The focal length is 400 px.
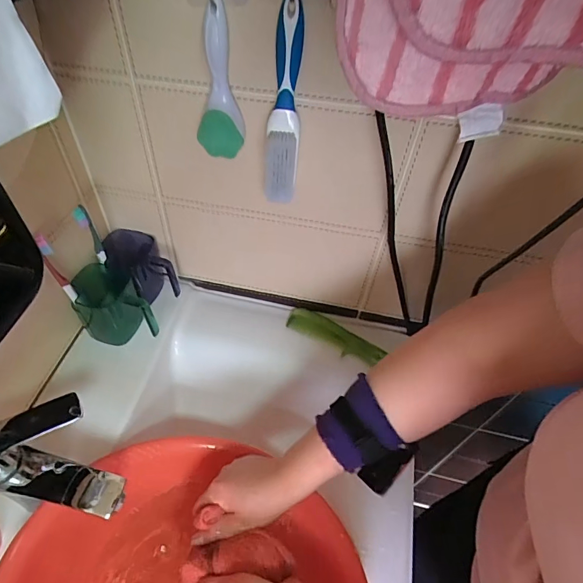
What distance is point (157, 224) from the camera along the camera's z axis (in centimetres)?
57.5

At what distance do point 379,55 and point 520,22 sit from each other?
6.3cm

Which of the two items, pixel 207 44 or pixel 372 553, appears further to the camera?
pixel 372 553

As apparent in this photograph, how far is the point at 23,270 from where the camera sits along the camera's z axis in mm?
296

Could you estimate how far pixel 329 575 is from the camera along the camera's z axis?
430 mm

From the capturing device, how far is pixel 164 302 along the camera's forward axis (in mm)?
613

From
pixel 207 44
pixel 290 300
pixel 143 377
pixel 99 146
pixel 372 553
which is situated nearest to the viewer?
pixel 207 44

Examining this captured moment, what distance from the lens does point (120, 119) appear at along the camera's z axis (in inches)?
18.70

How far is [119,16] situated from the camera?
0.398 m

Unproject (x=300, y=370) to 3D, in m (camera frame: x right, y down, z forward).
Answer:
(0.012, 0.123, 0.617)

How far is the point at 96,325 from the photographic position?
0.566 meters

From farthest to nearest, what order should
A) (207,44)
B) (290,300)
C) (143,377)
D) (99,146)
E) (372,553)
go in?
(290,300)
(143,377)
(99,146)
(372,553)
(207,44)

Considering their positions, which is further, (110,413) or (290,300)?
(290,300)

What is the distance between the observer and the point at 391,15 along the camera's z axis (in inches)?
8.21

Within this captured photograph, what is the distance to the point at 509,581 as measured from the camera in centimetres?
29.2

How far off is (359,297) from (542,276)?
1.009ft

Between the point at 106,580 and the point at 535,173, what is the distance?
25.44 inches

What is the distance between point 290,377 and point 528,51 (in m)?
0.489

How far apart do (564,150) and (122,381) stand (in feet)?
1.912

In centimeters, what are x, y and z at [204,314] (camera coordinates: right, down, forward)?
(-14.2, 3.8, 64.1)

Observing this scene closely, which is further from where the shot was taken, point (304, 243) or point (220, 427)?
point (220, 427)

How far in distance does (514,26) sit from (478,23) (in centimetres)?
1.8

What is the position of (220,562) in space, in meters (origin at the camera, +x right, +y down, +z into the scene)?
(-0.070, 0.266, 0.373)
